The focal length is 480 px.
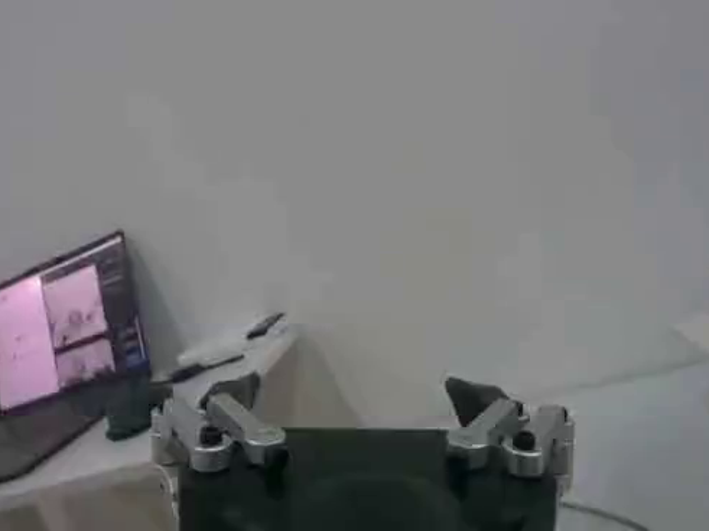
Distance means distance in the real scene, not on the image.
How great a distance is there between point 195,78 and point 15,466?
559 millimetres

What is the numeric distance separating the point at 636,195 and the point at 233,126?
0.542 m

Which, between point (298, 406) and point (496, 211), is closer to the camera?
point (496, 211)

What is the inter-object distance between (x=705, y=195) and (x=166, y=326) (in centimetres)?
77.9

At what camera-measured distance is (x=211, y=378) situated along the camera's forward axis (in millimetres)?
615

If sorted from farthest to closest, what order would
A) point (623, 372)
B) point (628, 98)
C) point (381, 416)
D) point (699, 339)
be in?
point (381, 416) > point (623, 372) > point (628, 98) > point (699, 339)

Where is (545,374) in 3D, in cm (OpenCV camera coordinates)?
(25.7, 14.8, 65.4)

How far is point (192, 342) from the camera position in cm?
78.2

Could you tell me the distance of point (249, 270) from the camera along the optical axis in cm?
73.3

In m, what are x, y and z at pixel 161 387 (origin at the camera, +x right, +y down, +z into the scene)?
(-0.251, 0.158, 0.603)

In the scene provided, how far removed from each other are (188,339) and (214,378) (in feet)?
0.660

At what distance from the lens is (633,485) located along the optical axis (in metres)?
0.463

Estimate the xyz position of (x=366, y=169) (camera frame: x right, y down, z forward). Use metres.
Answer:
(0.015, -0.131, 0.658)

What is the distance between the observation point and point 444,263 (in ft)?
2.156

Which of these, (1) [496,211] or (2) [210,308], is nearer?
(1) [496,211]

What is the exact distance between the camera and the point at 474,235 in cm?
64.0

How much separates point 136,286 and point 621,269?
726 millimetres

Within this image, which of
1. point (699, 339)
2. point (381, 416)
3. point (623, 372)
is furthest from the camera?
point (381, 416)

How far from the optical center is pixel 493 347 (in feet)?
2.178

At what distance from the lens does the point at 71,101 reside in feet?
2.505

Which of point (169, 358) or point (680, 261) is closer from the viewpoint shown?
point (680, 261)

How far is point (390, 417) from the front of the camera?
72.4 cm

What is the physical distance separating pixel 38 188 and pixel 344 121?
0.568 meters
